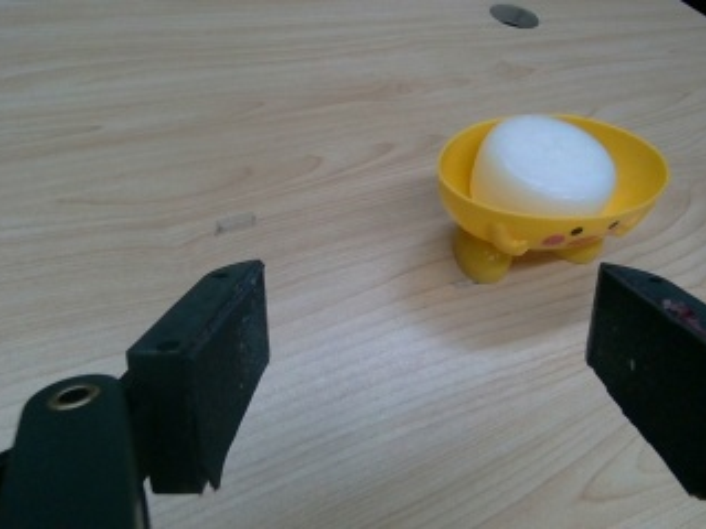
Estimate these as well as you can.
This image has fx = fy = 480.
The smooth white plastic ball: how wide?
roughly 2.5 in

